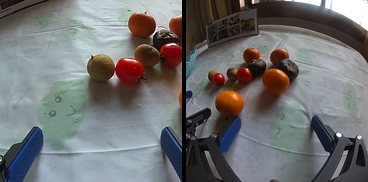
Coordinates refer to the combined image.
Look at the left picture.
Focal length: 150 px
the brown fruit @ [101, 67] measured width (inches): 1.0
the red tomato @ [129, 70] grip opening (inches): 1.1
shallower of the red tomato @ [129, 70] and the pale tablecloth @ [31, 65]: red tomato
3D distance between the pale tablecloth @ [31, 65] and the brown fruit @ [101, 67] (inches): 3.5
distance camera to the brown fruit @ [101, 67] (inches): 5.1
